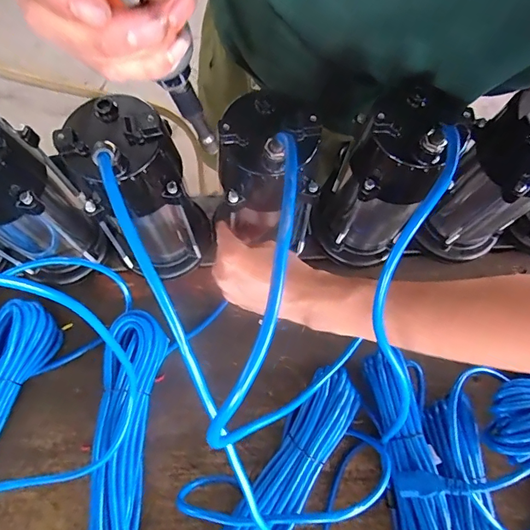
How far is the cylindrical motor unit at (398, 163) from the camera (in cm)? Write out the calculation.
Opposite edges: (436, 89), (333, 261)
Physical span ~ 21.0 cm
Apparent span = sqrt((436 - 333)**2 + (261 - 89)**2) = 200 px
Focal length ~ 420 px
Depth = focal length * physical span / apparent span = 420 * 21.0 / 200 = 44.1 cm
